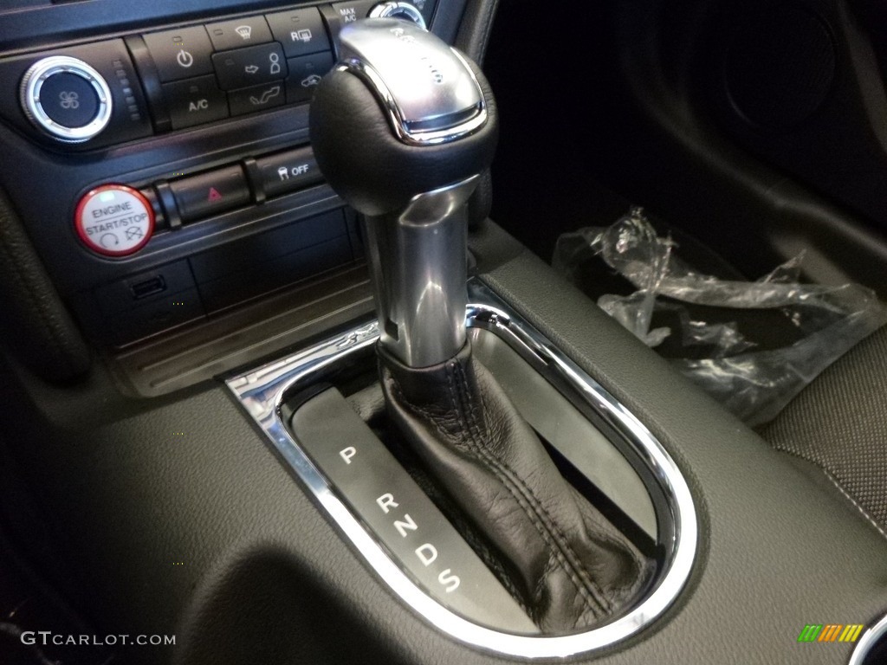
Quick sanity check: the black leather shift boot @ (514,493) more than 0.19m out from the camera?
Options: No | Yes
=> Yes
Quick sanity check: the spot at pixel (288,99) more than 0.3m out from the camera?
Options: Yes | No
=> Yes
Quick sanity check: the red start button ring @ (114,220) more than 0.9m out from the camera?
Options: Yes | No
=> No
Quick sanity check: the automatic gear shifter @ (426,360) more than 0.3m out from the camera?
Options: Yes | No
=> Yes
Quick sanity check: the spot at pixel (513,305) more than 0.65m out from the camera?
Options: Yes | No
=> No
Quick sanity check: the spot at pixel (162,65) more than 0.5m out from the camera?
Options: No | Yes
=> No
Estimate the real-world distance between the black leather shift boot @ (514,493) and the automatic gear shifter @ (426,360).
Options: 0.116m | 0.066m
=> 0.066m
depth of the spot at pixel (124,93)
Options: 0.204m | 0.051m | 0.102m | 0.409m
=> 0.409m
